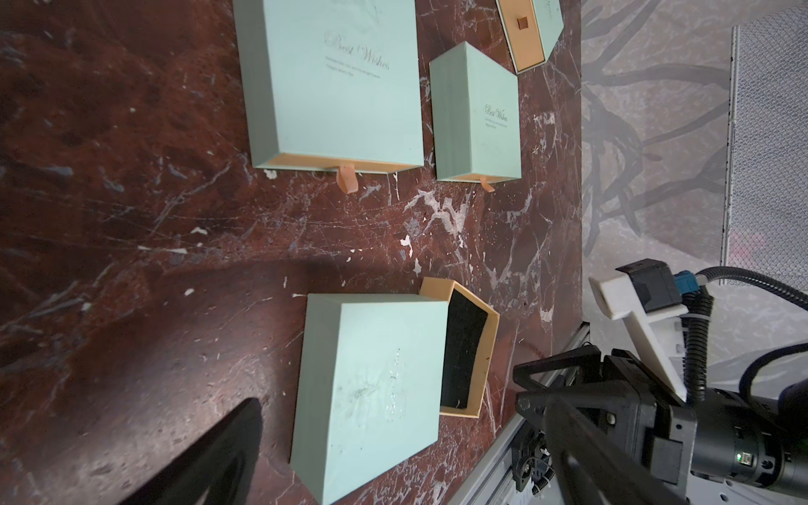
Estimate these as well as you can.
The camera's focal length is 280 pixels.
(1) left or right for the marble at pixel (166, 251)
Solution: left
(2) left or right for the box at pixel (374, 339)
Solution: left
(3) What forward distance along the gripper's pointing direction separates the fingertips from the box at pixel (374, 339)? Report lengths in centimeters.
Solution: 5.6 cm
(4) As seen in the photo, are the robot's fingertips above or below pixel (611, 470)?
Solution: above
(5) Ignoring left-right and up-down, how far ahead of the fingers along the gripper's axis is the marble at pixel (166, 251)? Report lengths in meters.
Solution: 0.045 m
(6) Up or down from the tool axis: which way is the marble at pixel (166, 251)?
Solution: up
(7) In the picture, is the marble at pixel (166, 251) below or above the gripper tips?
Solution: above
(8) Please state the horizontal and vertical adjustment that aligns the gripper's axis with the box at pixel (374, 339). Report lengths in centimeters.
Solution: left: 1.5 cm; down: 2.2 cm
